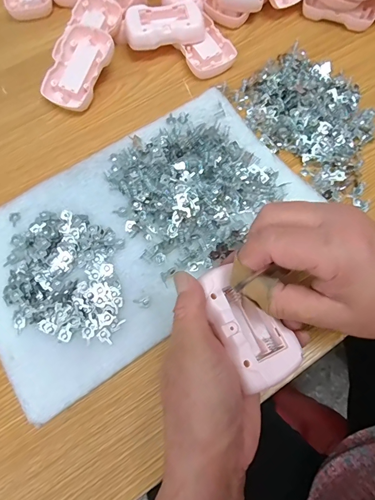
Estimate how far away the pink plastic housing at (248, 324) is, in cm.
23.7
